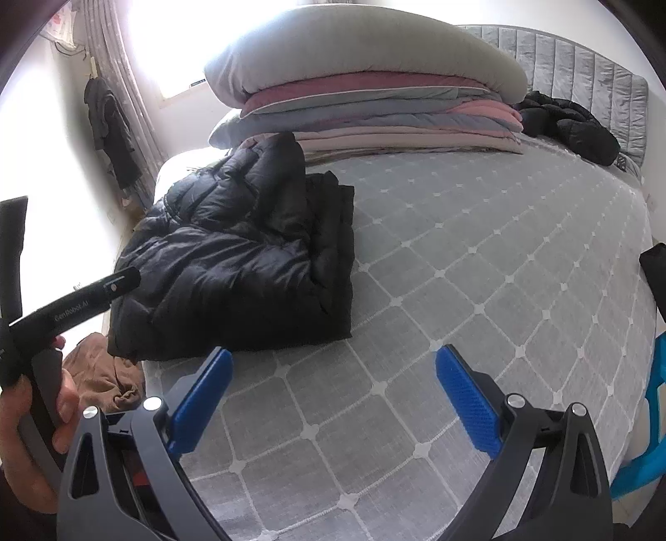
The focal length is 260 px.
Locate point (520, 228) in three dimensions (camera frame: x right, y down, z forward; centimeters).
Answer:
(33.0, -8.8, 36.1)

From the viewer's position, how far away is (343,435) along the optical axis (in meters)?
0.20

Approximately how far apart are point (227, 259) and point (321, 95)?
1.847ft

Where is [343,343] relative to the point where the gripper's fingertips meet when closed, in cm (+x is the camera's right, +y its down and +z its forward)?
(0.9, 3.3, 13.9)

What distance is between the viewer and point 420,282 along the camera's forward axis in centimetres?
31.3

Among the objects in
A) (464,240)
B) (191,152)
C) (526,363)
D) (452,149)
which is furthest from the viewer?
(191,152)

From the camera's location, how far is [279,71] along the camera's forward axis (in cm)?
49.1

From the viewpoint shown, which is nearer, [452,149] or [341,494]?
[341,494]

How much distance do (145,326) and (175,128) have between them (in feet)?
7.55

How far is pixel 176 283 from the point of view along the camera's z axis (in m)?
0.22

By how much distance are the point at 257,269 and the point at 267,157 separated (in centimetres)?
18.7

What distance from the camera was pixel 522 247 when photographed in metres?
0.33

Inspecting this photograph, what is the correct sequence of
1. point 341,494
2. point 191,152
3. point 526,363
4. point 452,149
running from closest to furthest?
point 341,494, point 526,363, point 452,149, point 191,152

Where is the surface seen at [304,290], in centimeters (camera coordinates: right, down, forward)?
(-2.3, 0.9, 19.8)

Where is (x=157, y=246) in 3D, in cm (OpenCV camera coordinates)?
(-22.3, -4.1, 26.9)

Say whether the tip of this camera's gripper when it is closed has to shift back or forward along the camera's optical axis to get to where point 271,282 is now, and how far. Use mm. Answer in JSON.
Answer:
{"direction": "forward", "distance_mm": 70}

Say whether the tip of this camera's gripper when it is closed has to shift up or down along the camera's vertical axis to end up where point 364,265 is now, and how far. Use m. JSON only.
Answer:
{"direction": "up", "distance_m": 0.053}

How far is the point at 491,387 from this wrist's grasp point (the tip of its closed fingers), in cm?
7.9

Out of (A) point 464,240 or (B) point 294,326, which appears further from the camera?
(A) point 464,240

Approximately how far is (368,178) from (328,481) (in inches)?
21.35

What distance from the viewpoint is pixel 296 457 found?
18.4 cm

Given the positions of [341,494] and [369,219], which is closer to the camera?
[341,494]

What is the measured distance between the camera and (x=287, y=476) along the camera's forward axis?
170mm

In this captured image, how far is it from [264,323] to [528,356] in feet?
0.91

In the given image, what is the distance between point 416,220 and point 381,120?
38.9 centimetres

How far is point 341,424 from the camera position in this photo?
0.20 metres

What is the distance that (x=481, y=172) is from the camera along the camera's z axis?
1.682 feet
